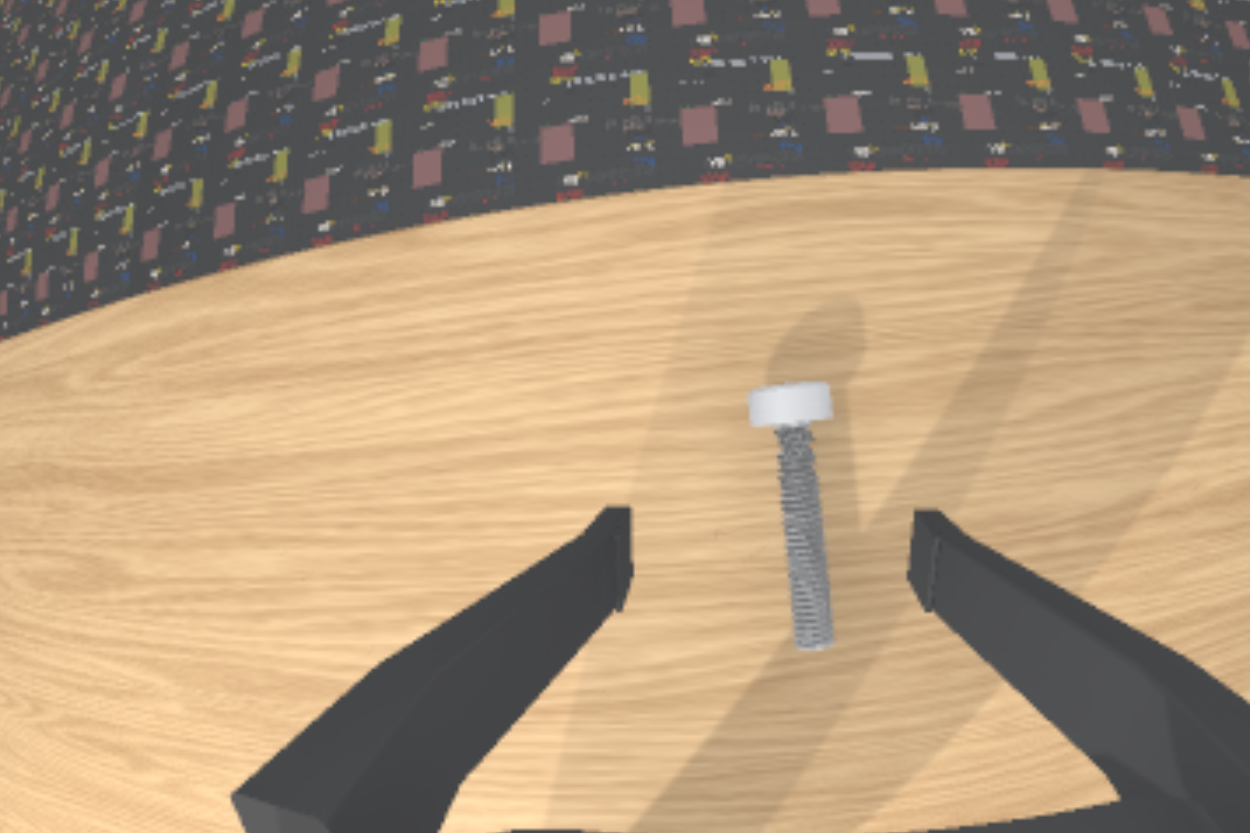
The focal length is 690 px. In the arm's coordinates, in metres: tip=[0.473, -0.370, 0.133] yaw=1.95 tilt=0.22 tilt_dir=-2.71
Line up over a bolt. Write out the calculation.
Bolt: at (800, 502)
Going straight down, the gripper lands at: (754, 482)
Error right in the image ≈ 0.020 m
Error up in the image ≈ -0.007 m
Image right, in the arm's axes = (cos(yaw), sin(yaw)) = (cos(1.95), sin(1.95)) = (-0.370, 0.929)
Image up, in the arm's axes = (-sin(yaw), cos(yaw)) = (-0.929, -0.370)
Move = error right × image right + error up × image up = 0.020 × (-0.370, 0.929) + (-0.007) × (-0.929, -0.370) = (-0.001, 0.021) m
Goal = tip + move = (0.473, -0.370) + (-0.001, 0.021) = (0.472, -0.349) m
Distance to move = √((-0.001)² + 0.021²) = 0.021 m
Already lined up (within 0.02 m)? 0.021 ≥ 0.02, so no
